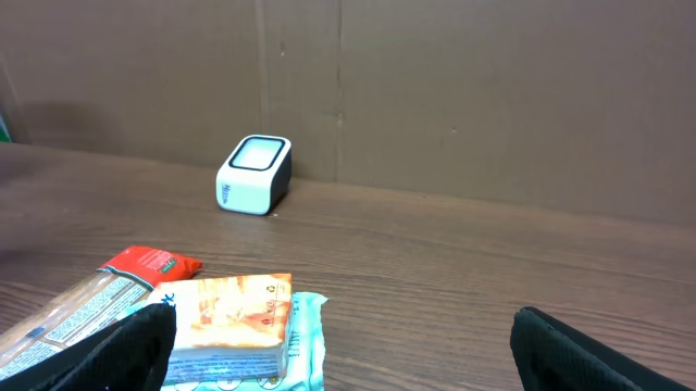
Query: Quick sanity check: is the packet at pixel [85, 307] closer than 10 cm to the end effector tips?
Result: No.
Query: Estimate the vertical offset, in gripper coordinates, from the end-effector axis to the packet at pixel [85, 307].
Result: Down by 14.6 cm.
